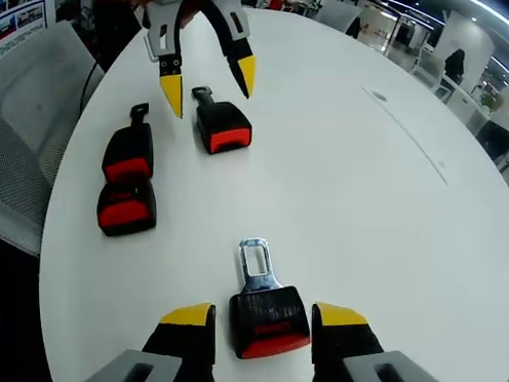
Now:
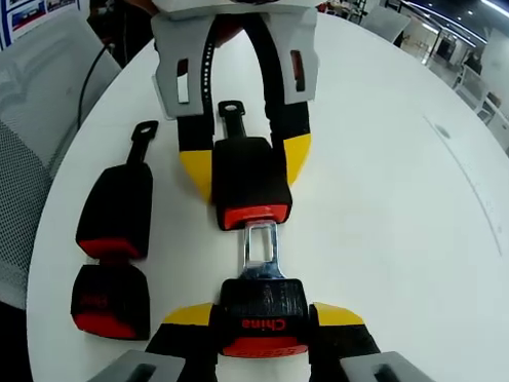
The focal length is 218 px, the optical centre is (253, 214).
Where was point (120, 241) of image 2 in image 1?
[139, 159]
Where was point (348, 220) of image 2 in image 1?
[289, 148]
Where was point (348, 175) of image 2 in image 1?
[288, 123]
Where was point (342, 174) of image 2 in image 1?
[283, 123]
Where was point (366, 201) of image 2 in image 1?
[302, 138]
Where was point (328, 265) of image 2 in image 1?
[276, 172]
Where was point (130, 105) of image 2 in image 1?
[123, 96]
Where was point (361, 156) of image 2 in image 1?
[298, 112]
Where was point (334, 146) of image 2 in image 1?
[277, 108]
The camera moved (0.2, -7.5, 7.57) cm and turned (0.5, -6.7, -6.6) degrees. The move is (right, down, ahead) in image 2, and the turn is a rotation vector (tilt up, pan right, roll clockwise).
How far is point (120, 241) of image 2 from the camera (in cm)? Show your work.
Same point in image 1: (139, 159)
Lens distortion: too large to triangulate
Depth by eye ≈ 11.0 cm
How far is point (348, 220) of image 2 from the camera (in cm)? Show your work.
Same point in image 1: (289, 148)
Lens distortion: too large to triangulate
Depth by eye ≈ 16.9 cm
